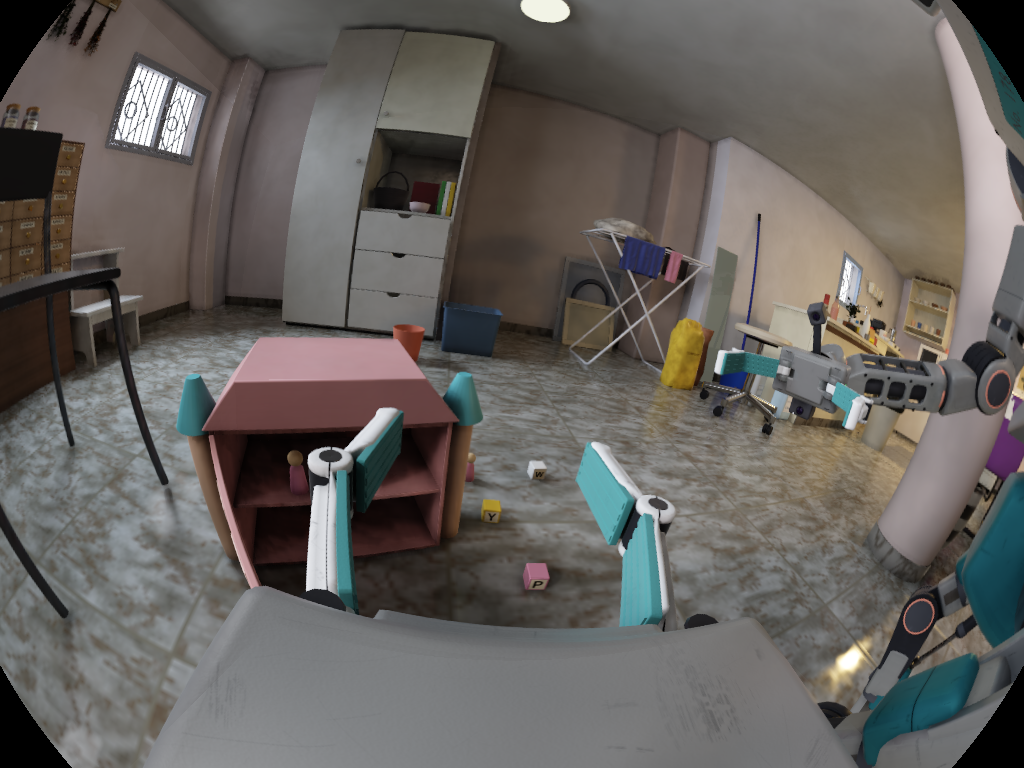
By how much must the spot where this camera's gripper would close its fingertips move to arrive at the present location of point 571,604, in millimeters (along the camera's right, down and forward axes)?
(112, 346, 356)

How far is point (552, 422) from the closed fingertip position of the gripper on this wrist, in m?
1.093

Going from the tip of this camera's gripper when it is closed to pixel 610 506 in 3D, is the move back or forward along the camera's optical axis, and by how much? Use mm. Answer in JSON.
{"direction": "back", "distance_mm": 28}

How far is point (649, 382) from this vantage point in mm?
2052

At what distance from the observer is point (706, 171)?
84.56 inches

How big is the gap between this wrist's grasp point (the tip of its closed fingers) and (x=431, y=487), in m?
0.434

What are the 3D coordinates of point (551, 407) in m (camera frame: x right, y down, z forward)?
(0.156, 0.093, 1.379)

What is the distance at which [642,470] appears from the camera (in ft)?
3.343

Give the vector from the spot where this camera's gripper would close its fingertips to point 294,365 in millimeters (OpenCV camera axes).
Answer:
(-290, -62, 252)

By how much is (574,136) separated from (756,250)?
1.647 m

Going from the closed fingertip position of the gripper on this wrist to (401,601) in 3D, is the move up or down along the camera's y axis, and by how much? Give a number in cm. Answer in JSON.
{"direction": "down", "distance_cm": 31.0}

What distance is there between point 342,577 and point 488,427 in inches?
41.66

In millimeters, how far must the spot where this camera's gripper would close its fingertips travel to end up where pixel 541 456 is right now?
860

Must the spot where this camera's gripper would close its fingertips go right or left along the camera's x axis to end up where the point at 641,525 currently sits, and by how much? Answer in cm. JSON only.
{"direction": "right", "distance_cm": 5.6}

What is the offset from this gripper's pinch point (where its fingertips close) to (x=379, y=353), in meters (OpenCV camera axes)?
(-0.203, -0.086, 0.366)

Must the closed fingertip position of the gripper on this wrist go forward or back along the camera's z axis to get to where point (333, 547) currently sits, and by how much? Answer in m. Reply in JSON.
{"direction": "back", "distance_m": 0.095}

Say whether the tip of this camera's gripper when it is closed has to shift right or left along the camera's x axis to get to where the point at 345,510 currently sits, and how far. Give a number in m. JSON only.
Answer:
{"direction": "left", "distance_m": 0.039}

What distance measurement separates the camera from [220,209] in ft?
5.543

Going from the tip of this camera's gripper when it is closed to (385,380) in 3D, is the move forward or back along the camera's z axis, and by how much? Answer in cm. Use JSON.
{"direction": "forward", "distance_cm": 27.2}

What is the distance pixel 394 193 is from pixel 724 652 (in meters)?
2.098
